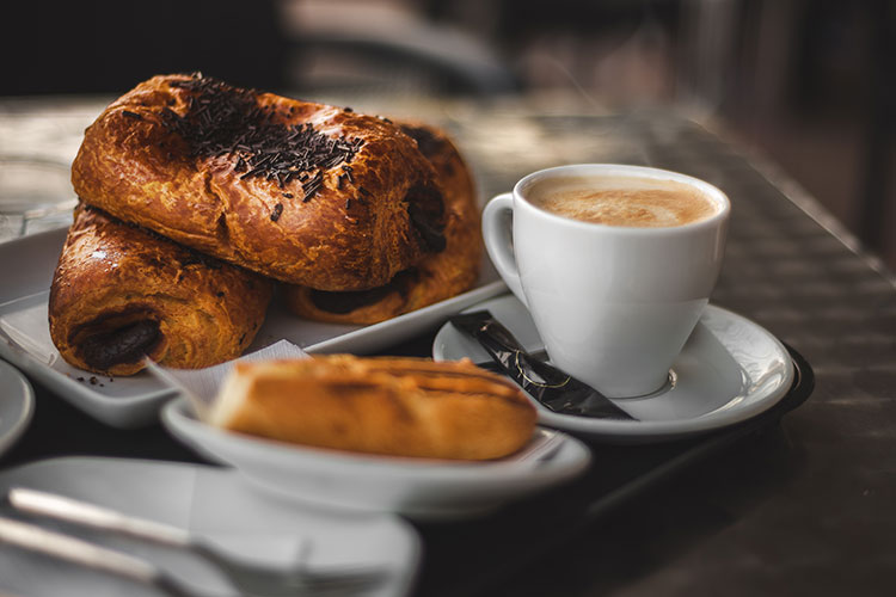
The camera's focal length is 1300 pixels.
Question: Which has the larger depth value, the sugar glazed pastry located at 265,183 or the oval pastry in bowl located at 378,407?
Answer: The sugar glazed pastry

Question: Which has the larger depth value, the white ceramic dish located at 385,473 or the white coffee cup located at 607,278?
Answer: The white coffee cup

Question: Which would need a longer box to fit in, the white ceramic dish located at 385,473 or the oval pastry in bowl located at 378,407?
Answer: The white ceramic dish

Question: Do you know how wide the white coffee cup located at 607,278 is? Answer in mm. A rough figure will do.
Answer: Around 90 millimetres

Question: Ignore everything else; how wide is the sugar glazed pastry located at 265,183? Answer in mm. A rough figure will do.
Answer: Around 74 millimetres

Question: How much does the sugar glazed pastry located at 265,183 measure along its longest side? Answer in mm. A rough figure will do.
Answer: Around 161 millimetres

